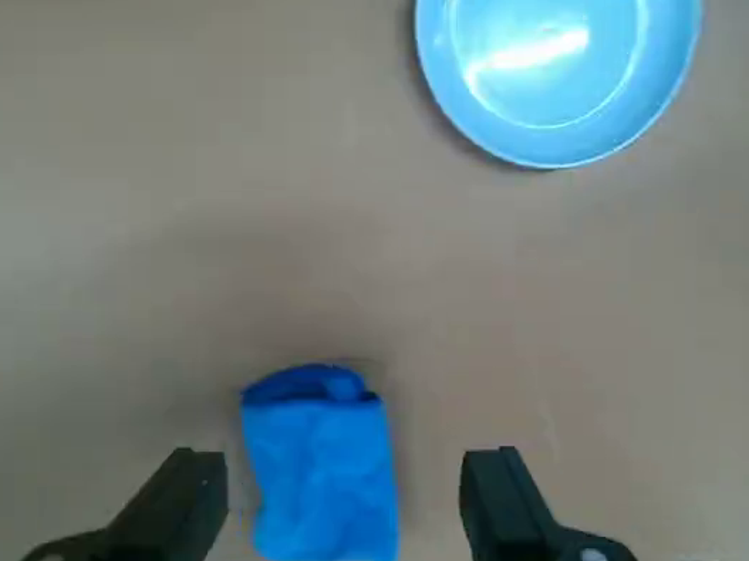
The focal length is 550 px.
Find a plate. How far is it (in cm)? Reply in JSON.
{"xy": [559, 43], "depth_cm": 39.2}
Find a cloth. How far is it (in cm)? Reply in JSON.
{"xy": [320, 465], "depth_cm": 41.0}
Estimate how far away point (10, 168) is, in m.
0.383
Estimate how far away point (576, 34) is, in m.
0.391
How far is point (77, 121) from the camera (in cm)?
38.1
